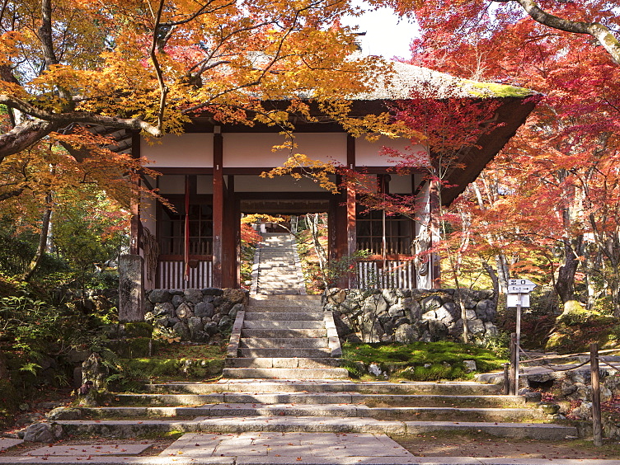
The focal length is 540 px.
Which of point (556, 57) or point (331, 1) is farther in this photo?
point (556, 57)

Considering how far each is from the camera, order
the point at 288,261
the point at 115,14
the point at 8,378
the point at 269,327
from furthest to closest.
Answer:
the point at 288,261 > the point at 269,327 > the point at 115,14 > the point at 8,378

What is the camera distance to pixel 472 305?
11258 millimetres

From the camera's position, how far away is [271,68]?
27.3ft

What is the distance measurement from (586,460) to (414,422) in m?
1.91

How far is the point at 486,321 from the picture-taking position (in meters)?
11.2

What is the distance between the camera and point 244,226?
20.2 meters

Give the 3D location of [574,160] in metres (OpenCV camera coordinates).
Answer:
(5.76, -1.58, 12.21)

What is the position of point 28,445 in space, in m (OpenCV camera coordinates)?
(-2.95, 2.24, 5.48)

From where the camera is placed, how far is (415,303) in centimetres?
1117

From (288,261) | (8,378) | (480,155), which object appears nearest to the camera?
(8,378)

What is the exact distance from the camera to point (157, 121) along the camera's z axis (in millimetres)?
7577

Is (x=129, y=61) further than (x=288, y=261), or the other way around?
(x=288, y=261)

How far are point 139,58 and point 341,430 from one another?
641 centimetres

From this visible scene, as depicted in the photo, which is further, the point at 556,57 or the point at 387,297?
the point at 556,57

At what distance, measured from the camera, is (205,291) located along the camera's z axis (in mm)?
11143

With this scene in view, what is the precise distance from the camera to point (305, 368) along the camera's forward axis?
8921mm

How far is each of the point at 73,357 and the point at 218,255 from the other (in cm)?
413

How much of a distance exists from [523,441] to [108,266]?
36.1 ft

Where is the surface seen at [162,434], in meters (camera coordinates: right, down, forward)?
(-1.71, 2.34, 6.16)

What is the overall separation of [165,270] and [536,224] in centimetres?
903

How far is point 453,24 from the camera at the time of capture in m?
11.6

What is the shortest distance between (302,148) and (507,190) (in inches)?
445
